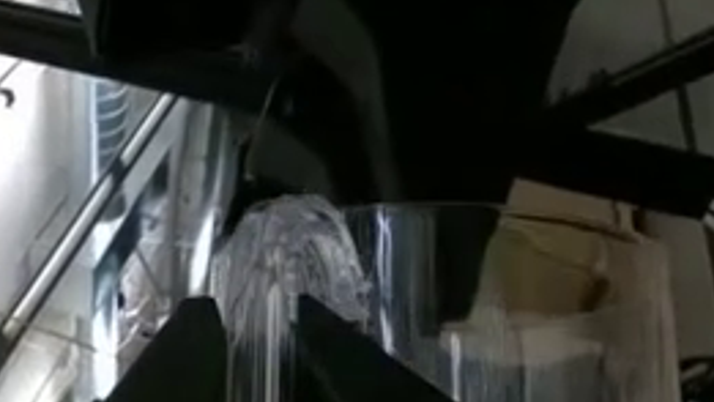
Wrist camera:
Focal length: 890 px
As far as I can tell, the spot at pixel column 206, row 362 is 8.4 cm from the camera.
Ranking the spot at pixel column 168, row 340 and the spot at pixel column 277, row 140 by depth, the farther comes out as the spot at pixel column 277, row 140.
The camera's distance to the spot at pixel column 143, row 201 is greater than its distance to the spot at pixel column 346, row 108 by 448.9 cm.
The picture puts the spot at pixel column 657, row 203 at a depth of 65.0 cm.
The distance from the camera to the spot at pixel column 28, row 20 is 63.6 cm.
